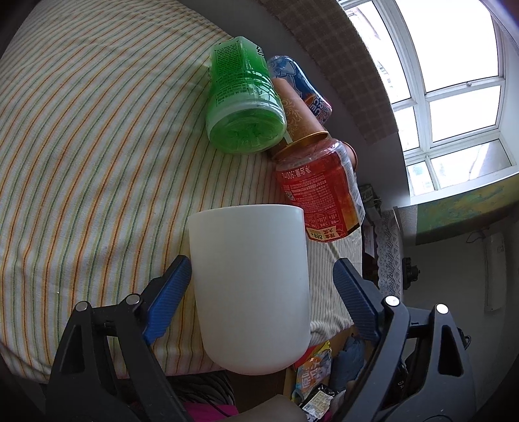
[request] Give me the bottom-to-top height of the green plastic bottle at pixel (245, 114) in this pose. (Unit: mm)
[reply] Approx. 62 mm.
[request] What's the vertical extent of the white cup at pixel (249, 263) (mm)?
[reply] Approx. 70 mm.
